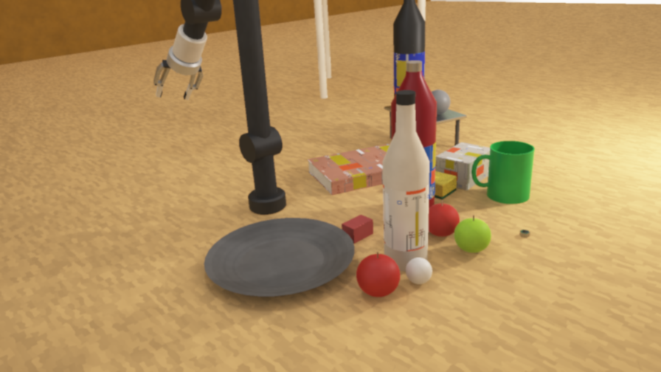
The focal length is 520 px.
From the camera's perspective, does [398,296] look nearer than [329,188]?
Yes

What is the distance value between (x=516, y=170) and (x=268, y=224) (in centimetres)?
52.0

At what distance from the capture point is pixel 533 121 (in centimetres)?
160.9

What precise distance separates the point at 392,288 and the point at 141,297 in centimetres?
41.6

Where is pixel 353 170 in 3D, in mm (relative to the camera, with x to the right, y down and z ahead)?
(55, -36, 1228)

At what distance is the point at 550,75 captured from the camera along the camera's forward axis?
2171 millimetres

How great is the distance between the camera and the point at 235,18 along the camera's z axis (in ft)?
3.19

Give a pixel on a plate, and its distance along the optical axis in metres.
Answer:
(279, 257), 0.943 metres

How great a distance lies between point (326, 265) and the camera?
2.964ft

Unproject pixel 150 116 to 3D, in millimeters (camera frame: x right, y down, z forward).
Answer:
(-677, -262, 1940)

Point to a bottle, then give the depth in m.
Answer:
(406,188), 0.822 m

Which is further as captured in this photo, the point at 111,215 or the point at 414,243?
the point at 111,215

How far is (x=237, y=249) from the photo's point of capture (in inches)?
38.05

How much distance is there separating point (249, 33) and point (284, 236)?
39.2 centimetres

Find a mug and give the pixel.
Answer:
[507,171]

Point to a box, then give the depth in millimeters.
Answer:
(463, 164), 1151 millimeters

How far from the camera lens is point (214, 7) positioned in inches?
44.97

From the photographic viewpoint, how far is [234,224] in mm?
1081

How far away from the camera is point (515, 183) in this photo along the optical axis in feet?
3.52

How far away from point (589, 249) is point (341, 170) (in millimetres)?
556
